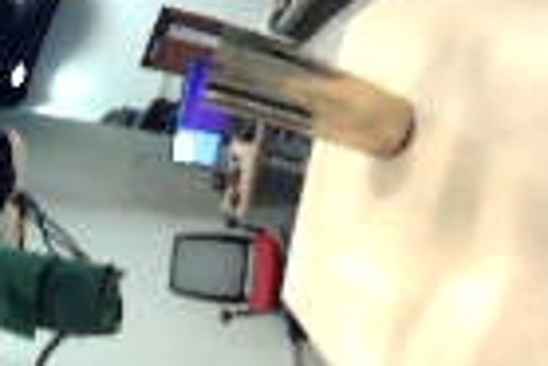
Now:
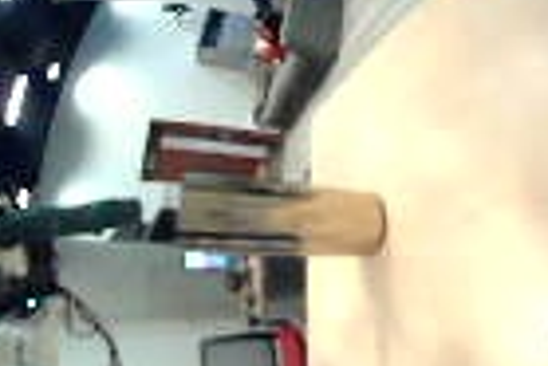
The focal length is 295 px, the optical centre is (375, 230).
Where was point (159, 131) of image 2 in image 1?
[169, 20]
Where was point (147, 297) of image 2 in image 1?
[128, 185]
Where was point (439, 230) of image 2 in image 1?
[470, 140]
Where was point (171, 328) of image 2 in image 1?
[147, 219]
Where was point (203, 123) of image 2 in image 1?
[215, 19]
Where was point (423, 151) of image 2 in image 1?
[470, 66]
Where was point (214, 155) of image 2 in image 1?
[221, 53]
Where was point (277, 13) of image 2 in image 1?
out of view
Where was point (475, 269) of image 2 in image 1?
[499, 181]
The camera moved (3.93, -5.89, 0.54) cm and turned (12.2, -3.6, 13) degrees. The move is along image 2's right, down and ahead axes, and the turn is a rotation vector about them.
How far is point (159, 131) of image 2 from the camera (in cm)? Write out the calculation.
Match in image 1: (169, 20)
Lens distortion: too large to triangulate
Estimated depth ≈ 337.2 cm
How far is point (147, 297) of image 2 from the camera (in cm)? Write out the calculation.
Match in image 1: (128, 185)
Lens distortion: too large to triangulate
Estimated depth ≈ 204.6 cm
